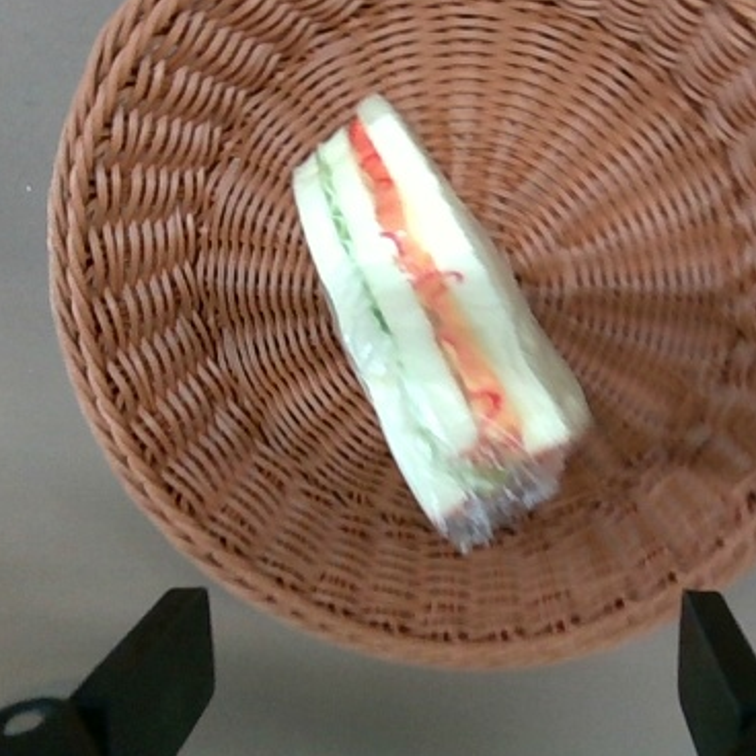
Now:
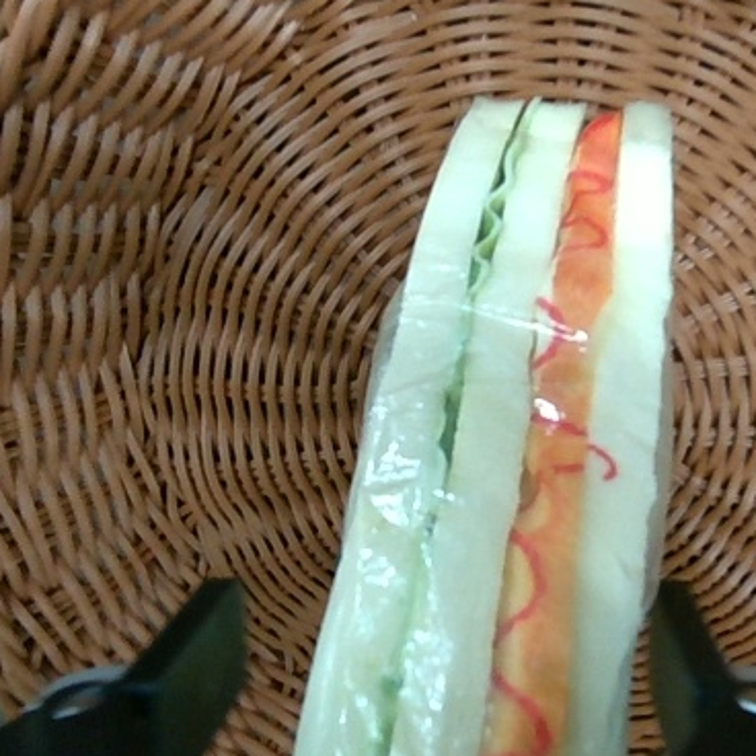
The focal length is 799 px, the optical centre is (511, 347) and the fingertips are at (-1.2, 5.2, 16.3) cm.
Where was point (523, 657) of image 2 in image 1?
[469, 377]
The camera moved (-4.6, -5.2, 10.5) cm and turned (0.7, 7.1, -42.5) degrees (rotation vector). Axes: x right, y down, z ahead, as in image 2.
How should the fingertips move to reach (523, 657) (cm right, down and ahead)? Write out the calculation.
In image 1: (469, 377)
Lens distortion: small
Without the rotation = (469, 377) rotated by (-0.7, -7.1, 42.5) degrees = (365, 314)
Parallax in y = 314 - 657 = -343 px
Pixels from centre = 314 - 347 = -33 px
Depth = (focal length × move down - pixels from centre × move ahead) / parallax = (799 × (-5.2) - (-33) × 10.5) / (-343) = (-4154.8 - (-346.5)) / (-343) = -3808.3 / (-343) = 11.1 cm
Right of the camera = (x - centre x) × depth / focal length = (523 - 511) × 11.1 / 799 = 0.2 cm
Down from the camera = (y - centre y) × depth / focal length = (657 - 347) × 11.1 / 799 = 4.3 cm
From the fingertips = (right, down, depth) - fingertips = (0.2, 4.3, 11.1) - (-1.2, 5.2, 16.3) = (1.4, -0.9, -5.2) cm
Between the fingers? no
